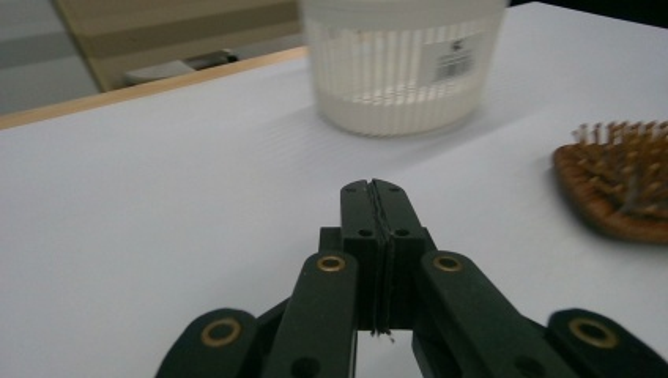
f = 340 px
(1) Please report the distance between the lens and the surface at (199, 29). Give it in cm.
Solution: ~127.4 centimeters.
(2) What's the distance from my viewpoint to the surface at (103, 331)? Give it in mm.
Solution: ~159 millimeters.
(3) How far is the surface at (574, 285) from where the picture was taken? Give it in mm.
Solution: ~164 millimeters.
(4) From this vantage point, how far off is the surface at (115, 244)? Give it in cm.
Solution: ~20.0 centimeters.
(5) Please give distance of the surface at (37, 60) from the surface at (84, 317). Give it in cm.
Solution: ~129.4 centimeters.
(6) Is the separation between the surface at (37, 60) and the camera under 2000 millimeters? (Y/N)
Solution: Y.
